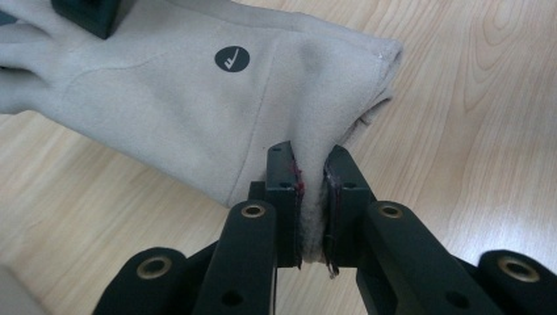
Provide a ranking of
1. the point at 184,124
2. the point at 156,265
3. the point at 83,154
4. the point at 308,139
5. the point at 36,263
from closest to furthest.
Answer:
the point at 156,265
the point at 308,139
the point at 184,124
the point at 36,263
the point at 83,154

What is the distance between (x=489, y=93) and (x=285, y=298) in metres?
0.214

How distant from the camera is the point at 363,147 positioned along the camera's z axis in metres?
0.218

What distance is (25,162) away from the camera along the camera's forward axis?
29.4cm

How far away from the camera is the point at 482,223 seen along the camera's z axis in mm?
175

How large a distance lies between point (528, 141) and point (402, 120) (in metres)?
0.082

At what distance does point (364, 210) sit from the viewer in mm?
74

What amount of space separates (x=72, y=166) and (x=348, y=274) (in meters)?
0.272

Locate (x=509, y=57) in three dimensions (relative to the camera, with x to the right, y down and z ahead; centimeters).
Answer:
(18.9, -8.2, 23.0)

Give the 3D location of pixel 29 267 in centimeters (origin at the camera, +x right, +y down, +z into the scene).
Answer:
(-20.1, 9.0, 22.9)

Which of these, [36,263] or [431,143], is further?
[36,263]

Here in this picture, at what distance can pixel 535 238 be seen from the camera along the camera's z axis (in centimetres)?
16.5

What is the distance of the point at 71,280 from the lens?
21.5 cm

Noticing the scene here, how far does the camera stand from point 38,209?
0.848 feet

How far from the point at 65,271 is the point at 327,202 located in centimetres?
23.8

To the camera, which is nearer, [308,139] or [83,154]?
[308,139]

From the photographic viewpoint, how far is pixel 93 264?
0.716 ft

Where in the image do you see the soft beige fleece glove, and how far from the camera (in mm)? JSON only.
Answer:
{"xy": [199, 85], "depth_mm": 133}
